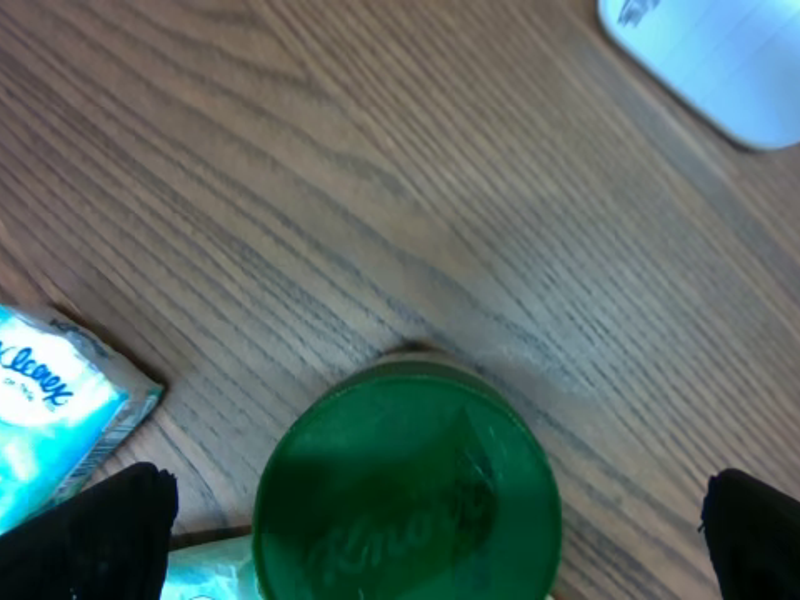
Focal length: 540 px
Asked which side of the green-lidded jar the teal wipes pack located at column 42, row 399 is on, which answer would be the truth, left or right?
Answer:
left
Between the claim that the green-lidded jar is further left than the teal wipes pack and the claim that the teal wipes pack is further left than the green-lidded jar, which is correct, the first claim or the second claim?
Answer:
the second claim
Pulled directly away from the camera, would the green-lidded jar lead the way ahead of the teal wipes pack?
Answer:
no
